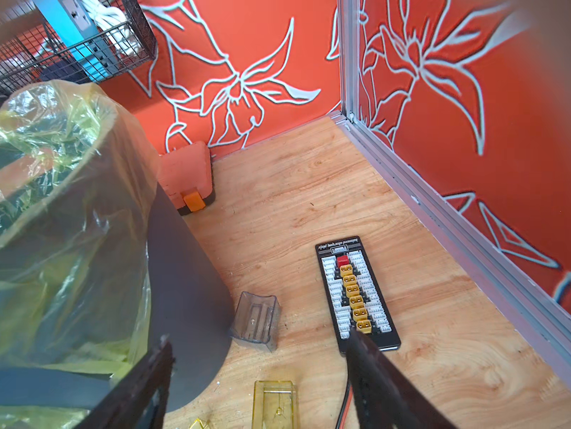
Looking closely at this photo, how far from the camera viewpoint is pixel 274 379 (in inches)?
11.76

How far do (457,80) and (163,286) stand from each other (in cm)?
44.4

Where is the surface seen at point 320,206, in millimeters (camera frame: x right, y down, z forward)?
(62, -14, 455)

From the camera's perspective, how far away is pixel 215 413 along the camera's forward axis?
28.7 cm

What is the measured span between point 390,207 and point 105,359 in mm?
413

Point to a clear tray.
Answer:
[255,322]

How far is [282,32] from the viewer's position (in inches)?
20.29

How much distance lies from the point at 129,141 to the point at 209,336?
213 mm

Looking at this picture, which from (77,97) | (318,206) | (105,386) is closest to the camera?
(105,386)

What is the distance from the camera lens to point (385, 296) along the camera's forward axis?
13.23 inches

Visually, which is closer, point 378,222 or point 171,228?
point 171,228

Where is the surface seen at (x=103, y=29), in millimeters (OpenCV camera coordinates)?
(-276, -262, 328)

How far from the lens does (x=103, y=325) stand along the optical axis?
141 mm

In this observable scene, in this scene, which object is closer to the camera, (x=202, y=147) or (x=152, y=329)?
(x=152, y=329)

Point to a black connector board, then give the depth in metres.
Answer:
[357, 294], 0.324 metres

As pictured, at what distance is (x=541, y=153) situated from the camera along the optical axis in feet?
0.985

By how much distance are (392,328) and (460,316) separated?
83 millimetres

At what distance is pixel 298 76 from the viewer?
1.910ft

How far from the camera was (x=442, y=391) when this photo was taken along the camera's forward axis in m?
0.269
